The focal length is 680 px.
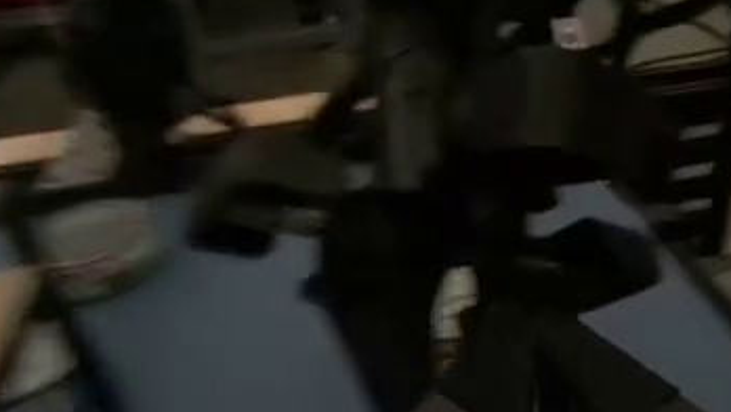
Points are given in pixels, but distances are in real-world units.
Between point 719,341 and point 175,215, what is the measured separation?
0.417 metres

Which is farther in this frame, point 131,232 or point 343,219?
point 131,232

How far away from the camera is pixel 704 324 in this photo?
1.237 feet

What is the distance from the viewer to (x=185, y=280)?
49.5cm

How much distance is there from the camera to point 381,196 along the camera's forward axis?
22.8 centimetres

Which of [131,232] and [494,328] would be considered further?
[131,232]

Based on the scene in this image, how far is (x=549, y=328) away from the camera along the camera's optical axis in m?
0.094

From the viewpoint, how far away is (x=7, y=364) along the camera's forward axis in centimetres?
22.0

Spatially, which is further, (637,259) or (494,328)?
(637,259)

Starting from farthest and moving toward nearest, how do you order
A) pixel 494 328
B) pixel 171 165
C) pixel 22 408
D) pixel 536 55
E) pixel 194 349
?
pixel 171 165, pixel 194 349, pixel 22 408, pixel 536 55, pixel 494 328

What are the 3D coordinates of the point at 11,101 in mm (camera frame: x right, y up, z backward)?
(-1476, 439, -3182)

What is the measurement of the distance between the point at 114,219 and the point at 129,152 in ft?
0.304

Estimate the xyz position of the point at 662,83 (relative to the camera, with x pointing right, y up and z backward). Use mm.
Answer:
(295, 123, -640)

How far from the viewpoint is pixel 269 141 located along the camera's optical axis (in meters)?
0.212

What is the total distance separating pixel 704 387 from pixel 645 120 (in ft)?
0.627

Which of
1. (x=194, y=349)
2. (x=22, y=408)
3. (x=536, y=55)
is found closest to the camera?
(x=536, y=55)

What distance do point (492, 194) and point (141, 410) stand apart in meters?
0.254

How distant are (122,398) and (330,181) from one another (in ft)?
0.829

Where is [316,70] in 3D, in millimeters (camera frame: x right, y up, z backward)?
(-189, 559, -2904)

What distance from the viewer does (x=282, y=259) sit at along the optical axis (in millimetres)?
503

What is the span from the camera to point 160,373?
0.418m

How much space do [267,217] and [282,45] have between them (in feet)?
9.409

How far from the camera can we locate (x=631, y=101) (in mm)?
221
